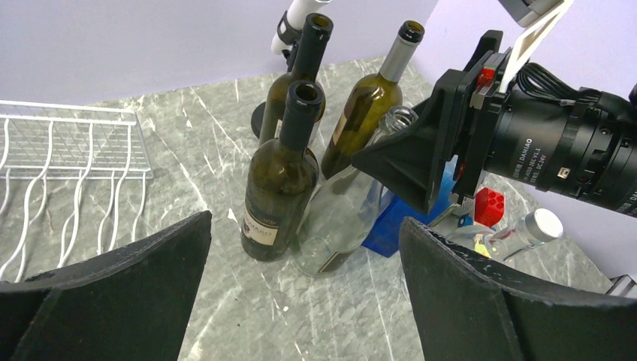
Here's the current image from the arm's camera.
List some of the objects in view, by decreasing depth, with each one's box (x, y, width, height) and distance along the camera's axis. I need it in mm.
- white wire dish rack: [0, 101, 153, 181]; 488 mm
- green wine bottle: [321, 21, 103, 158]; 432 mm
- green wine bottle: [241, 80, 84, 181]; 318 mm
- green wine bottle: [259, 13, 74, 132]; 318 mm

